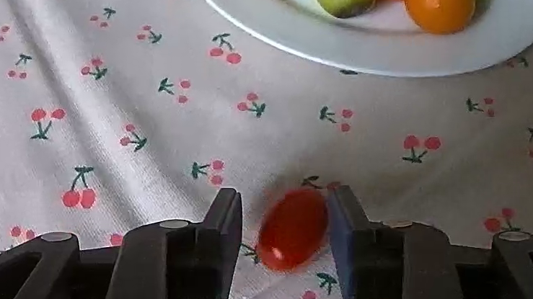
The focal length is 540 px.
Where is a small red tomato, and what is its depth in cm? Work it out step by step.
Pixel: (291, 235)
Edges: (283, 270), (301, 188)
Size in the image = sqrt((301 - 283)**2 + (270 - 188)**2) = 84 px
True size ~ 2.6 cm
Depth = focal length * true size / size in the image = 540 * 2.6 / 84 = 16.7 cm
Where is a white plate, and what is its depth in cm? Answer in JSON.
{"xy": [375, 43], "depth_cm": 22.0}
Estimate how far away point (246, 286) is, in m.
0.160
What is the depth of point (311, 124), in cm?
20.4
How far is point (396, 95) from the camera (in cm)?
21.6
